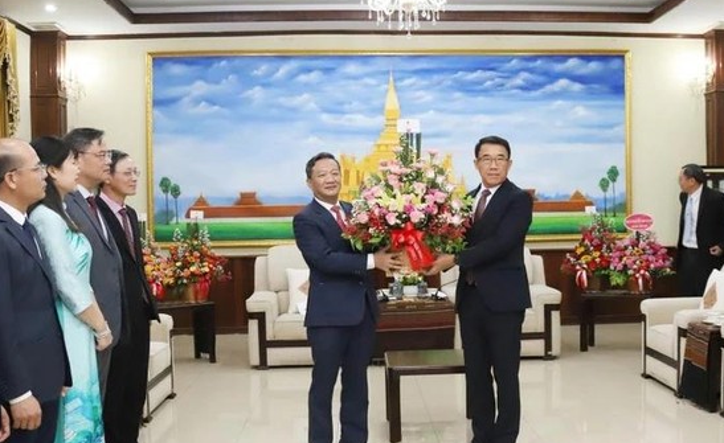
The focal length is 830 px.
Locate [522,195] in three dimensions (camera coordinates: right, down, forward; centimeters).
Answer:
(88, -15, 451)

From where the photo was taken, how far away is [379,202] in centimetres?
436

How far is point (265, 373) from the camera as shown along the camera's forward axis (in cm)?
762

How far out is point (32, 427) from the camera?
291cm

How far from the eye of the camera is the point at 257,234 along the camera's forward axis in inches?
386

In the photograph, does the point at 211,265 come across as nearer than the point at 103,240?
No

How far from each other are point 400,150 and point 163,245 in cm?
583

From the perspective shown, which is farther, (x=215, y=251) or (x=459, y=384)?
(x=215, y=251)

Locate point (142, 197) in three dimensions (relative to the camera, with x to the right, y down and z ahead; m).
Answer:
(-2.56, -0.27, 9.90)

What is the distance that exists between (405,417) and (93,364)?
9.34ft

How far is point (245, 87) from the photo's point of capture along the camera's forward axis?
32.2 feet

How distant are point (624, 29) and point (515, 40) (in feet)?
4.21

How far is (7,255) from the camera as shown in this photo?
290 cm

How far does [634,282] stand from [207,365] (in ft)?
14.4

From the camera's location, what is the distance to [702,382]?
5748mm

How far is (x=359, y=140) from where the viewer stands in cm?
980

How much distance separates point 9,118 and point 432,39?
15.2 feet

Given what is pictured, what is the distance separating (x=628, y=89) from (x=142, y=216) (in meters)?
5.88

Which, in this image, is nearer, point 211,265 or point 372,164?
point 211,265

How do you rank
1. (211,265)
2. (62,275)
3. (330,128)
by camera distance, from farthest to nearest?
(330,128), (211,265), (62,275)

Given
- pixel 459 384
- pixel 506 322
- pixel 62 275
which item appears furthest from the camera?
pixel 459 384

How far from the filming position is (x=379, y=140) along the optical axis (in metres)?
9.79

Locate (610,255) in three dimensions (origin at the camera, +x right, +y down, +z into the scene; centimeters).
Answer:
(254, 35, 828)
